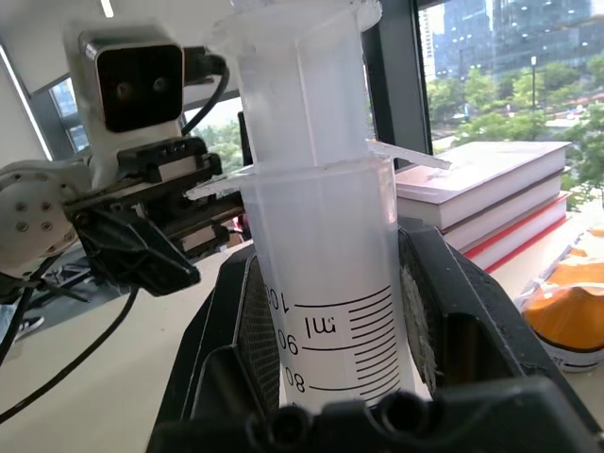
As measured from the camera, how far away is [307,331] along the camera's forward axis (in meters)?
0.082

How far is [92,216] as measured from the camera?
0.149 m

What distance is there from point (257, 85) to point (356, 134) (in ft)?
0.075

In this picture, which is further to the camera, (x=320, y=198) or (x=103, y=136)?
(x=103, y=136)

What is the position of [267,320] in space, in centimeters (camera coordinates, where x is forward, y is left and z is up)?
(8.8, 0.7, -2.2)

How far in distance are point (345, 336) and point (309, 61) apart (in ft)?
0.188

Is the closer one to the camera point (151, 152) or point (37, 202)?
point (151, 152)

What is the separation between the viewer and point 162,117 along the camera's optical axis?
6.77 inches

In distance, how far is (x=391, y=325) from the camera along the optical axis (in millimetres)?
85

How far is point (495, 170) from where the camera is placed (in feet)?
1.437

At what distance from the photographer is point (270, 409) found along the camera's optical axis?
0.225 ft

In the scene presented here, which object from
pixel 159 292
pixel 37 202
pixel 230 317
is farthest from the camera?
pixel 37 202

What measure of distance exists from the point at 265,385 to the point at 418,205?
1.253 ft

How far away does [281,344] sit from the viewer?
0.289ft

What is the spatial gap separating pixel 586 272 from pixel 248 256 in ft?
1.065

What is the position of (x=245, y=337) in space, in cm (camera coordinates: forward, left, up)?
(6.8, 0.9, -2.1)

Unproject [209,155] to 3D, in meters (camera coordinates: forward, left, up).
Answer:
(0.175, 0.041, 0.033)

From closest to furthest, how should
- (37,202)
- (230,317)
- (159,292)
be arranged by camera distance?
(230,317), (159,292), (37,202)

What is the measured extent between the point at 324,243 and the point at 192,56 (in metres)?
0.147

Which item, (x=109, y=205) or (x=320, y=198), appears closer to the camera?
(x=320, y=198)

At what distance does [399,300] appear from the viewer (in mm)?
87

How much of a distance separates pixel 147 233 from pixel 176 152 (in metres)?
0.047

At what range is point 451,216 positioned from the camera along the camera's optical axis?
16.15 inches
